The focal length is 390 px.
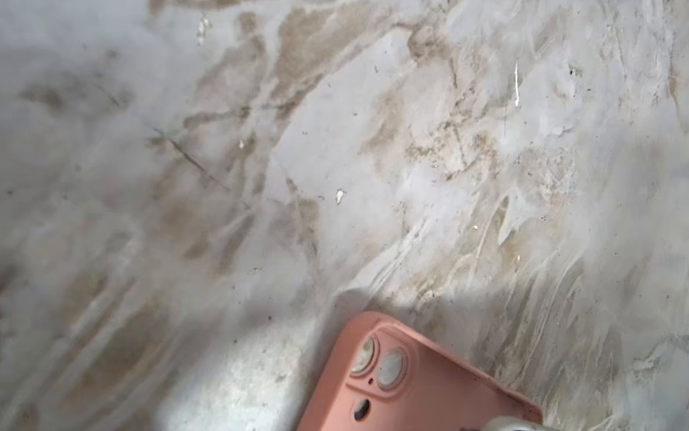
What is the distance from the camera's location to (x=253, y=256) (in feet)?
0.37

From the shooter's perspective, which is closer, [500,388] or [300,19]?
[300,19]

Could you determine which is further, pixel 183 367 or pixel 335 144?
pixel 335 144

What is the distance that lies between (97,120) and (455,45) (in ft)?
0.43

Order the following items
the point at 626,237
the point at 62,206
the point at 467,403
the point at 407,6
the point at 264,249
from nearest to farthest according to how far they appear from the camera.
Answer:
the point at 62,206, the point at 264,249, the point at 407,6, the point at 467,403, the point at 626,237

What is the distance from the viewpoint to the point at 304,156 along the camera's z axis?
0.397ft

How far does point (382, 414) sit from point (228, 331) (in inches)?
2.86

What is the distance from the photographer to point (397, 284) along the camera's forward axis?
0.15 meters

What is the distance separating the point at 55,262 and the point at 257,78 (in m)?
0.07

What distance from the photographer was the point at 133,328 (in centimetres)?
9.4

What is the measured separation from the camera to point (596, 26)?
23.4 cm

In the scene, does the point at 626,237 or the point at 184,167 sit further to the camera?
the point at 626,237

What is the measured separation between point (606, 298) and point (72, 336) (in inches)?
11.94

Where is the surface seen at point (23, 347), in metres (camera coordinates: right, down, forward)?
(-0.069, 0.026, 0.081)

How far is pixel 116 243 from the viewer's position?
91mm

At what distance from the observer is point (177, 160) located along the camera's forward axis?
9.8 cm

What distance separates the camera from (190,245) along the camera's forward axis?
0.10 meters

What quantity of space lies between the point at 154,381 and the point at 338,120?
0.09 metres

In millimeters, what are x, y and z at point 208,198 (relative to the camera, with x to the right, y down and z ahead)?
(-37, -4, 104)

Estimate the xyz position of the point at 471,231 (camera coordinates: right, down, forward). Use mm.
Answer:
(54, 7, 176)

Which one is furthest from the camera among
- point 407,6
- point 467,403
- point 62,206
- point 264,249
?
point 467,403

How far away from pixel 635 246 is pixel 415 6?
25.8cm

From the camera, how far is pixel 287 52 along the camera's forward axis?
0.12m
